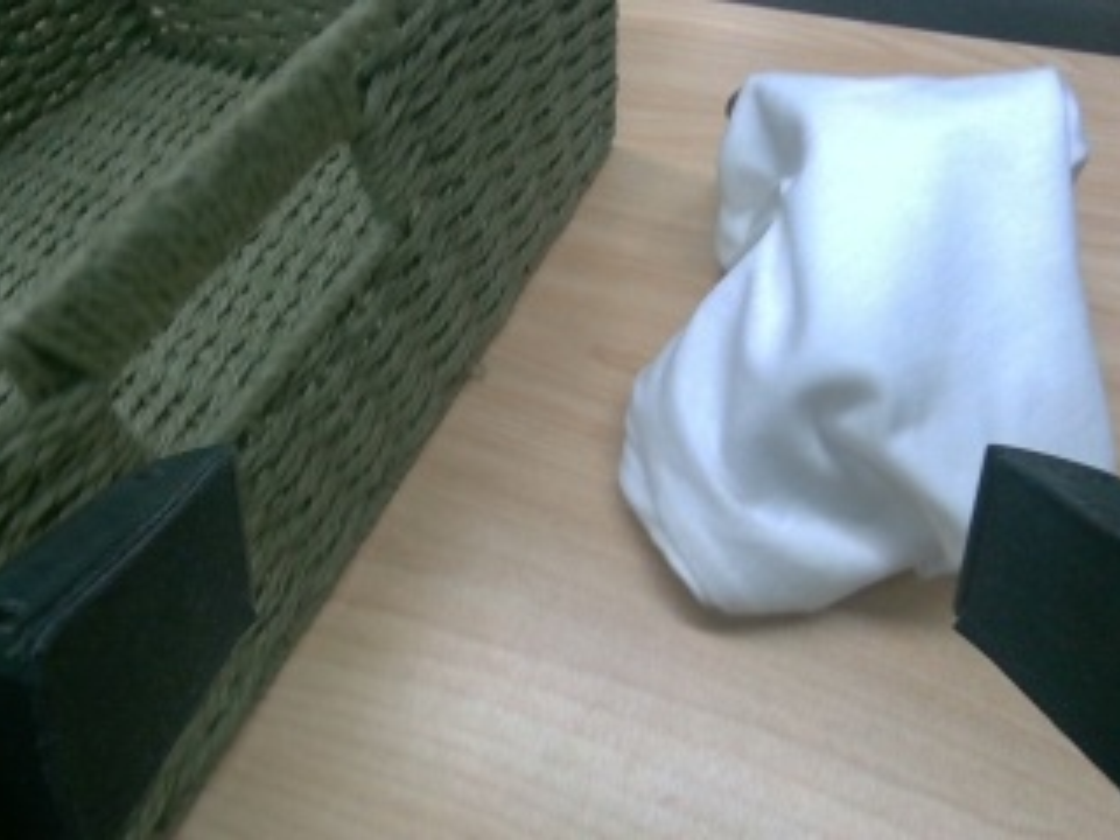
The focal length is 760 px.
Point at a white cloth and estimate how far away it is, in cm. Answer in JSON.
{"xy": [883, 348], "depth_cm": 17.0}
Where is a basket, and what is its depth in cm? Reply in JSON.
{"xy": [176, 218], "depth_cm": 13.0}
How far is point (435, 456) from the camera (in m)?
0.236
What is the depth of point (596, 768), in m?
0.183
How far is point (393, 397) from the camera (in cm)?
21.2
